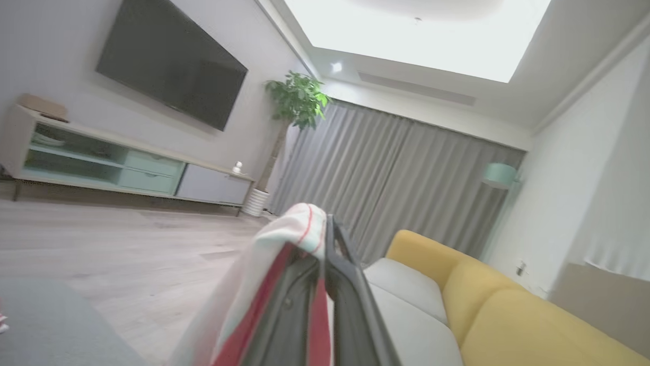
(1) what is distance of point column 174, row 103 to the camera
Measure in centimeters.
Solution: The camera is 222.5 centimeters from point column 174, row 103.
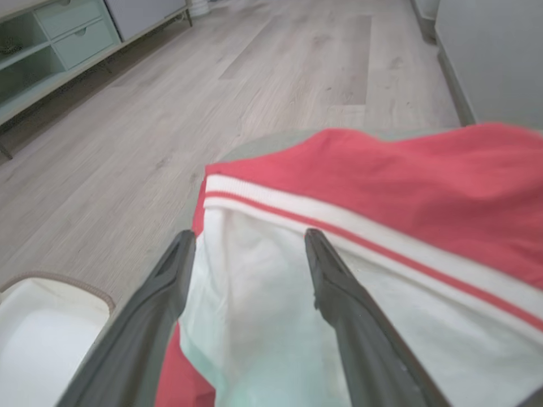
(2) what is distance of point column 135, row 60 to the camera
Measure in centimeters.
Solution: The camera is 193.4 centimeters from point column 135, row 60.
